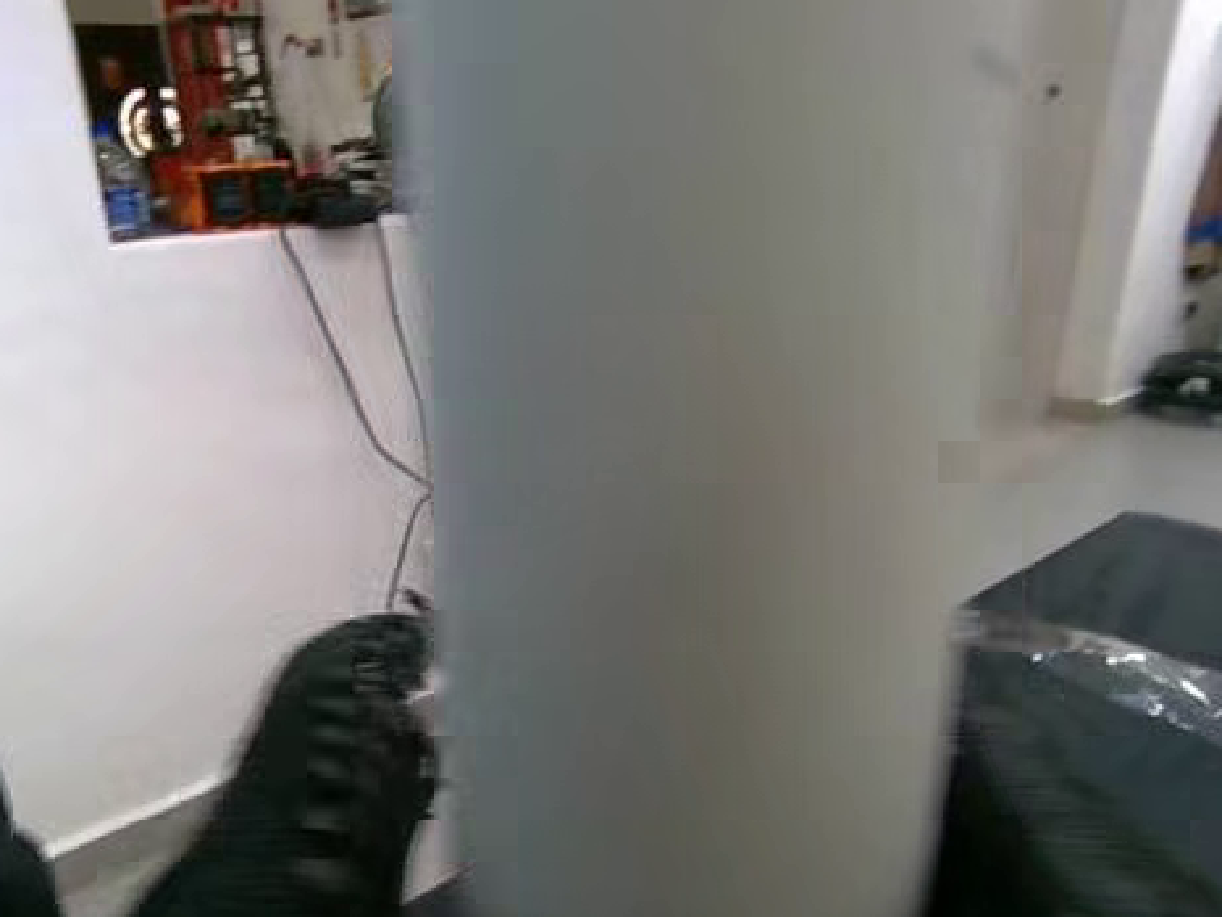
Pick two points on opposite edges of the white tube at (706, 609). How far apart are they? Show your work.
Real size: about 2.9 cm
Edge pixels: (445, 609), (947, 609)
Size in pixels = 947 - 445 = 502 px
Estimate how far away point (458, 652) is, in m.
0.07
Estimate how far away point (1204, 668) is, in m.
0.55
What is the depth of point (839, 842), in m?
0.06
